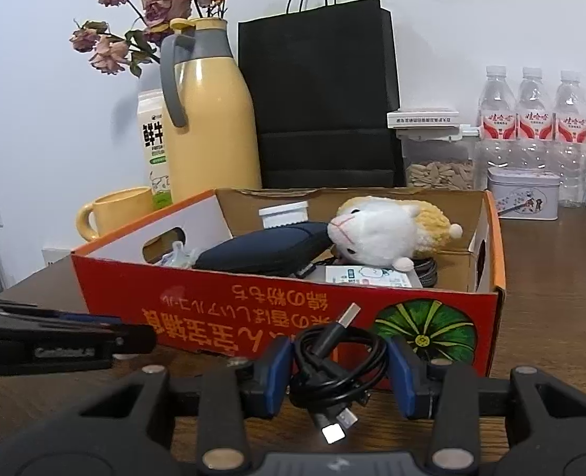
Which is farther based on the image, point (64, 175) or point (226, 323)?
point (64, 175)

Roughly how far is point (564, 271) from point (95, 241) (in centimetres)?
45.1

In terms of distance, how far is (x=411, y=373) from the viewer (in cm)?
9.8

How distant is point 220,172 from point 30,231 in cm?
114.8

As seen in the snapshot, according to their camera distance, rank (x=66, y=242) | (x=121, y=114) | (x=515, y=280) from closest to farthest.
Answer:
(x=515, y=280), (x=121, y=114), (x=66, y=242)

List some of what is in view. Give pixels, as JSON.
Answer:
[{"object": "coiled black USB cable", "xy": [334, 362]}]

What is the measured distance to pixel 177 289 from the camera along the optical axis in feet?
0.81

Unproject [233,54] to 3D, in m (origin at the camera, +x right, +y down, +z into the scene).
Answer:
(-0.118, -0.345, 0.675)

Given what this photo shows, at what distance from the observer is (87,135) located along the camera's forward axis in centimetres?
95.1

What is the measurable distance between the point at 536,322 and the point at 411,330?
14.1 cm

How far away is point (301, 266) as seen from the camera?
257 millimetres

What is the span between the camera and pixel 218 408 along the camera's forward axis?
0.241ft

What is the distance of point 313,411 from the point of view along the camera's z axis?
12.3 cm

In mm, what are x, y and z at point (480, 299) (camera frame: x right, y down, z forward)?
(87, 29, 167)

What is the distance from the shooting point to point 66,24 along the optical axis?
34.18 inches

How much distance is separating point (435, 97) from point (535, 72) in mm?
181

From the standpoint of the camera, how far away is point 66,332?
0.493ft

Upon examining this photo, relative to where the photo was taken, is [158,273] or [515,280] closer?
[158,273]
